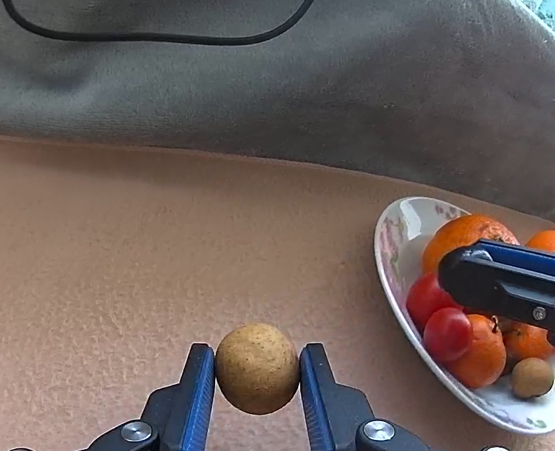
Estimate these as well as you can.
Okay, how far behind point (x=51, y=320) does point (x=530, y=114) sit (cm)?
13.5 cm.
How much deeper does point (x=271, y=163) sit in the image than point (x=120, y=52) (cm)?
7.6 cm.
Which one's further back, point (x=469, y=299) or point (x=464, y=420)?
Point (x=464, y=420).
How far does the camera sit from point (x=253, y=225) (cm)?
22.7 cm.
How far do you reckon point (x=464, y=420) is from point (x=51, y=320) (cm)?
21.1 cm.
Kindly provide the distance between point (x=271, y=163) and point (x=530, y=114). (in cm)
22.6 cm.
